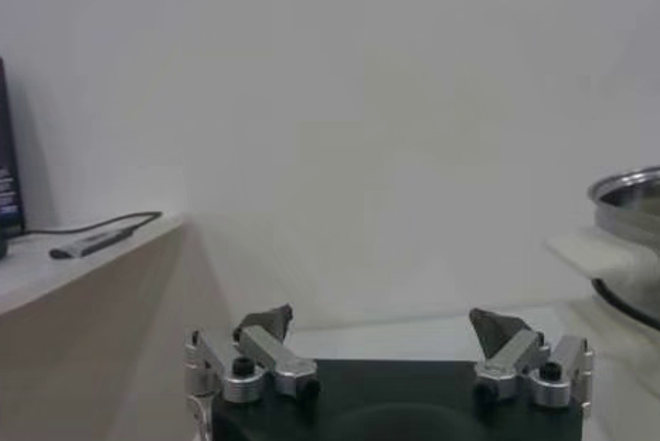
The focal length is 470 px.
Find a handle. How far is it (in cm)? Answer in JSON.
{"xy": [616, 263], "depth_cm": 30.3}
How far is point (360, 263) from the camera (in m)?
0.69
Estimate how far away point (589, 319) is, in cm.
35.9
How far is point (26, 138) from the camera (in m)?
0.71
